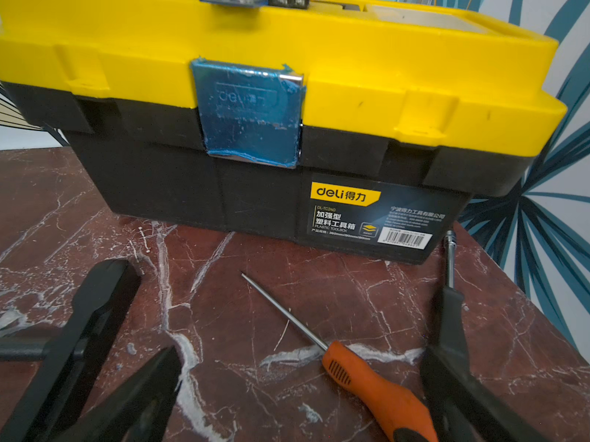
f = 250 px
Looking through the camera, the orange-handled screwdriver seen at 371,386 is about 15.8cm away.
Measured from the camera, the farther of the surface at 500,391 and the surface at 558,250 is the surface at 558,250.
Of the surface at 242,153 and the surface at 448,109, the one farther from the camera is the surface at 242,153.
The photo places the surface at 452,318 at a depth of 19.4cm.
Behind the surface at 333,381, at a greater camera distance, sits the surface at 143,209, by 7.4cm.
